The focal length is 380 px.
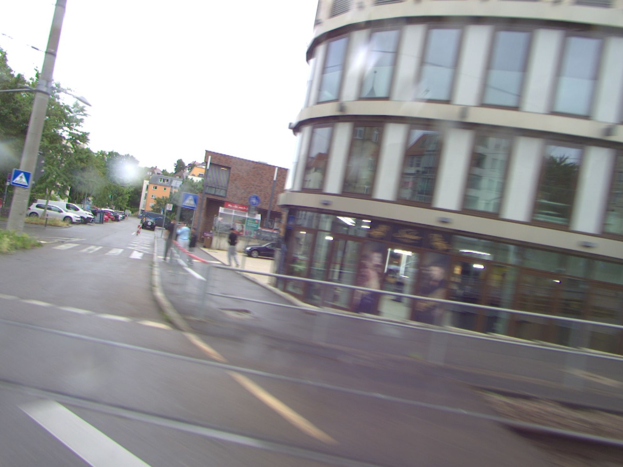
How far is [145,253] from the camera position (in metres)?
20.7

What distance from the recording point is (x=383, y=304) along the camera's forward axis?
1326 centimetres

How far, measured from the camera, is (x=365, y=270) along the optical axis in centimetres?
1146

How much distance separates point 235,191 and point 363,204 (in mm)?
30521

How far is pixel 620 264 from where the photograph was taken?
1002cm

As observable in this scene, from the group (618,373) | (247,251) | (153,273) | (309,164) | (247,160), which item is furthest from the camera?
(247,160)

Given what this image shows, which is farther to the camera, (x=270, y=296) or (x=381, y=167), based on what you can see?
(x=381, y=167)

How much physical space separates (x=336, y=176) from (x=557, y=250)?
6.51 meters

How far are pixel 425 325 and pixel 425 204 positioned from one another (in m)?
3.58

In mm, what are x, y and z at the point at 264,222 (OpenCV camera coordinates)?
(-5268, -1166, 42679)

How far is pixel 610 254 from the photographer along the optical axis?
988cm

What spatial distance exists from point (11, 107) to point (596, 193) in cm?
3238

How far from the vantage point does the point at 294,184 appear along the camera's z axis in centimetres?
1365

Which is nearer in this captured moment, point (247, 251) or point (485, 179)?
point (485, 179)

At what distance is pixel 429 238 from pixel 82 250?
14539 mm

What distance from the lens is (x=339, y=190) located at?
39.7ft

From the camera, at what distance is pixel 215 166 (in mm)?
39841

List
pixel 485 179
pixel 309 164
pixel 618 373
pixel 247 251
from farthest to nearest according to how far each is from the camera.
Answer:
pixel 247 251 → pixel 309 164 → pixel 485 179 → pixel 618 373

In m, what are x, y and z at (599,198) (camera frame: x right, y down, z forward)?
(7.64, -0.89, 10.17)

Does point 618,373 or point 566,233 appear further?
point 566,233

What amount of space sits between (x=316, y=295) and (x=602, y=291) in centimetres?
912

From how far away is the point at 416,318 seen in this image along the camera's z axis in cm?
1084

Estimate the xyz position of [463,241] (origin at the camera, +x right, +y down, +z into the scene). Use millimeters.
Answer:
(4220, 220, 10661)
